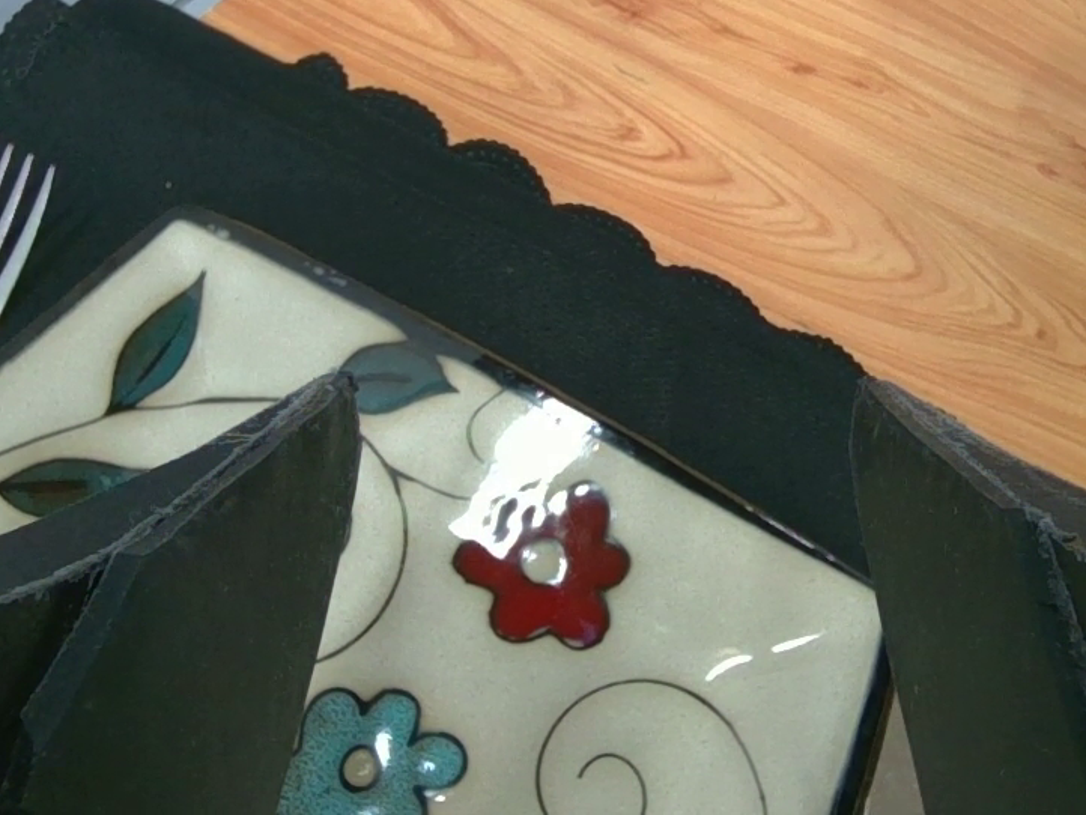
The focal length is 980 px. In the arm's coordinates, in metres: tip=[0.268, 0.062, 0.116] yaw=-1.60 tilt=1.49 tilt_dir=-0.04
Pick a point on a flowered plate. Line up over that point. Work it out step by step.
Flowered plate: at (599, 654)
Spot straight below the gripper: (531, 588)
Error right in the picture ≈ 0.016 m
Error up in the picture ≈ -0.014 m
Picture right, in the arm's axes = (cos(yaw), sin(yaw)) = (cos(-1.60), sin(-1.60)) = (-0.029, -1.000)
Picture up, in the arm's axes = (-sin(yaw), cos(yaw)) = (1.000, -0.029)
Move = error right * picture right + error up * picture up = 0.016 * (-0.029, -1.000) + (-0.014) * (1.000, -0.029) = (-0.014, -0.016) m
New position = tip + move = (0.268, 0.062) + (-0.014, -0.016) = (0.254, 0.046) m
Length of the move = sqrt((-0.014)^2 + (-0.016)^2) = 0.021 m
Lined up already (within 0.02 m)? 0.021 >= 0.02, so no
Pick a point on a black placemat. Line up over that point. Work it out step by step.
Black placemat: at (178, 121)
Spot straight below the gripper: (531, 588)
Error right in the picture ≈ -0.109 m
Error up in the picture ≈ 0.125 m
Picture right, in the arm's axes = (cos(yaw), sin(yaw)) = (cos(-1.60), sin(-1.60)) = (-0.029, -1.000)
Picture up, in the arm's axes = (-sin(yaw), cos(yaw)) = (1.000, -0.029)
Move = error right * picture right + error up * picture up = -0.109 * (-0.029, -1.000) + 0.125 * (1.000, -0.029) = (0.128, 0.105) m
New position = tip + move = (0.268, 0.062) + (0.128, 0.105) = (0.396, 0.167) m
Length of the move = sqrt(0.128^2 + 0.105^2) = 0.166 m
Lined up already (within 0.02 m)? 0.166 >= 0.02, so no
